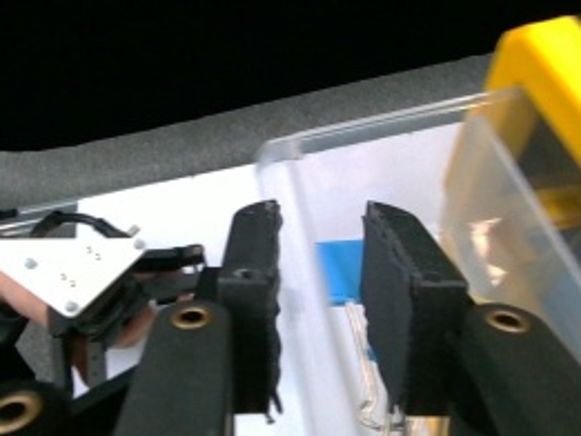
Depth check: is pixel <63, 90> in front of pixel <199, 241> from the camera's point of view?
=> no
camera to pixel <528, 274> distance pls
=> 16.3 cm, roughly.
Tell me the distance between pixel <528, 274> and pixel <486, 201>.
=> My estimate is 3.1 cm.
Estimate how far from the lens pixel <470, 65> is.
=> About 133.2 cm.
Tell me: pixel <219, 94> or pixel <486, 201>, which is nearer the camera?
=> Pixel <486, 201>.
